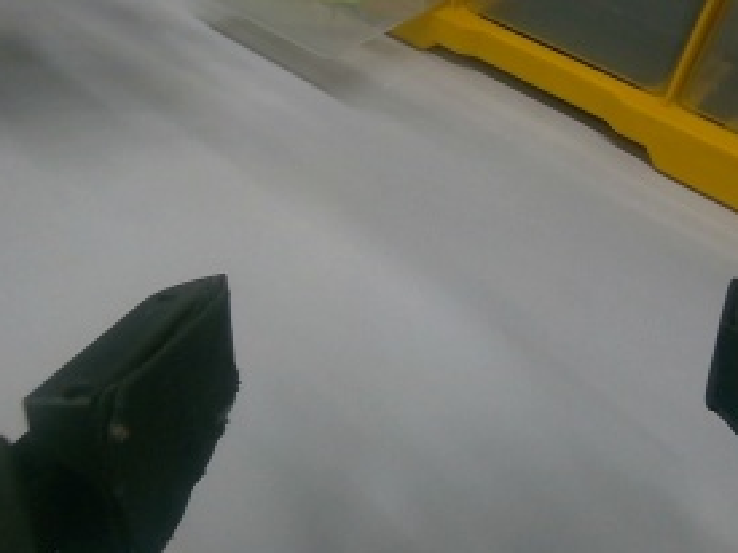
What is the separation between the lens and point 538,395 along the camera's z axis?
6.98 inches

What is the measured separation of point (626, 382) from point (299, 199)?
138 mm

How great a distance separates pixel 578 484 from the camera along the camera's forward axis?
15.9 cm

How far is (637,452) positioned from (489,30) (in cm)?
21.3

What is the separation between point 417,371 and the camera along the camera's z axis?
183 mm

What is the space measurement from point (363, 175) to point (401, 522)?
142 millimetres

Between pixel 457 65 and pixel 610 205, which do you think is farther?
pixel 457 65

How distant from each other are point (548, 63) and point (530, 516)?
20.8 cm

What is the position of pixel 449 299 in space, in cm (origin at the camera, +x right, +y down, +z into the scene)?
(2.8, 0.8, 20.3)

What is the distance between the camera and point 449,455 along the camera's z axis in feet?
0.54

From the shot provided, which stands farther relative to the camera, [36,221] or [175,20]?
[175,20]

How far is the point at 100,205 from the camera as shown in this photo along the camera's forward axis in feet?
0.76

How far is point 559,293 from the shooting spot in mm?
205

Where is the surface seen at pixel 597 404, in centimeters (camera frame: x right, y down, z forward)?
(7.1, 3.9, 17.5)

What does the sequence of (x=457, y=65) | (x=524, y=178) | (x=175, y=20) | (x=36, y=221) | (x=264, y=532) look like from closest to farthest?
(x=264, y=532), (x=36, y=221), (x=524, y=178), (x=457, y=65), (x=175, y=20)

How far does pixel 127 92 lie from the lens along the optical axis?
0.28 metres

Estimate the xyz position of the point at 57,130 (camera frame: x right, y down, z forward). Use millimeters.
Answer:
(-134, -63, 262)

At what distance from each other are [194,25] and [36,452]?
1.035 feet

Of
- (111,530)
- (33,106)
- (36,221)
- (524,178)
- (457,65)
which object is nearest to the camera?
(111,530)

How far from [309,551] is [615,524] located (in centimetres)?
8.1

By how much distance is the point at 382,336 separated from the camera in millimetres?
192

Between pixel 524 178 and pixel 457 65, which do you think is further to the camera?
pixel 457 65

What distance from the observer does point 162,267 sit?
0.691 ft
